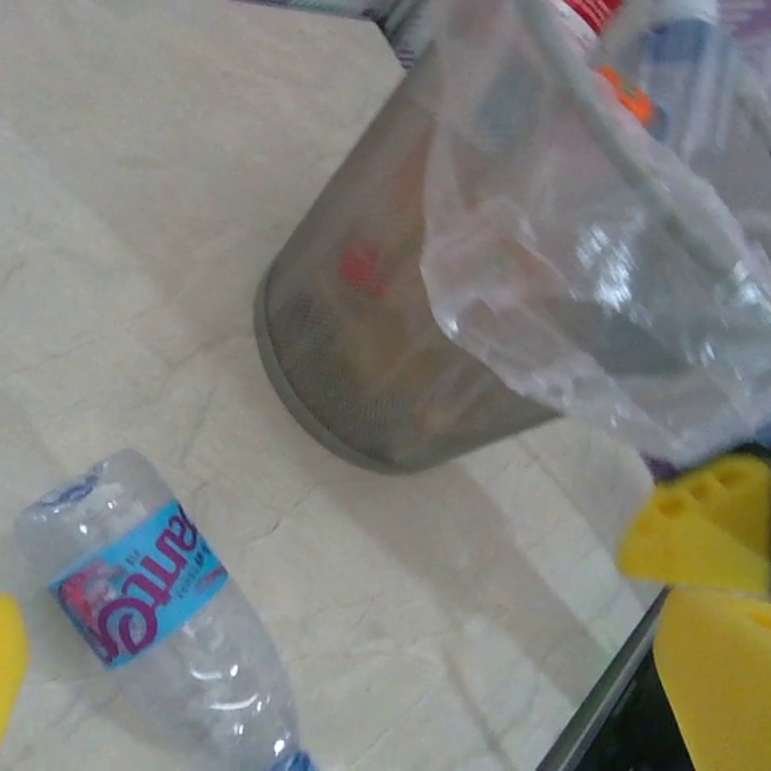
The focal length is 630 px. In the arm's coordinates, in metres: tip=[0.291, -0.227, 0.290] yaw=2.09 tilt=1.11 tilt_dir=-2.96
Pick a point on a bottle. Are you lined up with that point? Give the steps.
Bottle: pixel (124, 561)
Where the gripper would land if it went straight down: (11, 725)
Error right in the picture ≈ 0.020 m
Error up in the picture ≈ 0.061 m
Picture right, in the arm's axes = (cos(yaw), sin(yaw)) = (cos(2.09), sin(2.09)) = (-0.496, 0.868)
Picture up, in the arm's axes = (-sin(yaw), cos(yaw)) = (-0.868, -0.496)
Move = error right × picture right + error up × picture up = 0.020 × (-0.496, 0.868) + 0.061 × (-0.868, -0.496) = (-0.063, -0.013) m
Target = tip + move = (0.291, -0.227) + (-0.063, -0.013) = (0.228, -0.240) m
Length of the move = √((-0.063)² + (-0.013)²) = 0.064 m
Lined up (within 0.02 m)? 0.064 ≥ 0.02, so no
